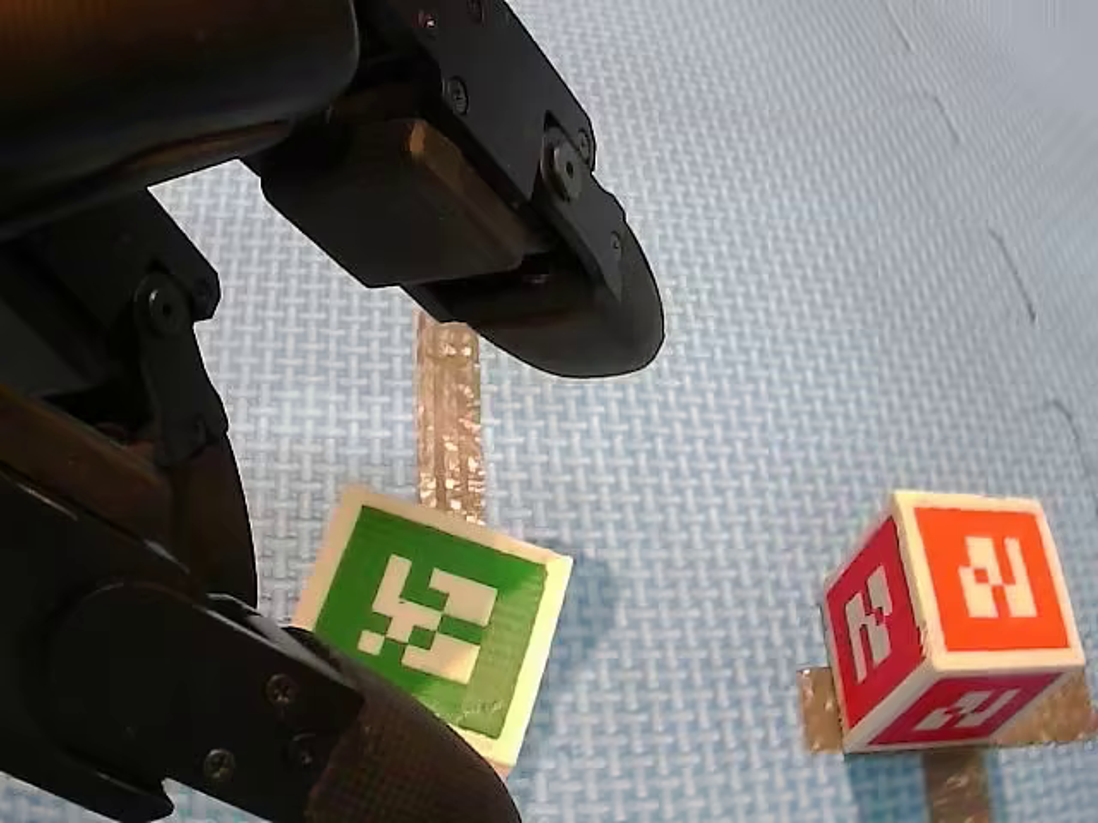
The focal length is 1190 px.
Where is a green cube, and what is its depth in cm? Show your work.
Pixel: (443, 604)
Edges: (308, 583), (542, 668)
Apparent size = sqrt((542 - 308)^2 + (668 - 583)^2) = 249 px
Physical size: about 3.2 cm
Distance = focal length * physical size / apparent size = 1190 * 3.2 / 249 = 15.3 cm
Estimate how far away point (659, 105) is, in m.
0.284
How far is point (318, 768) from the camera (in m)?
0.093
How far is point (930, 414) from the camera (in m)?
0.239
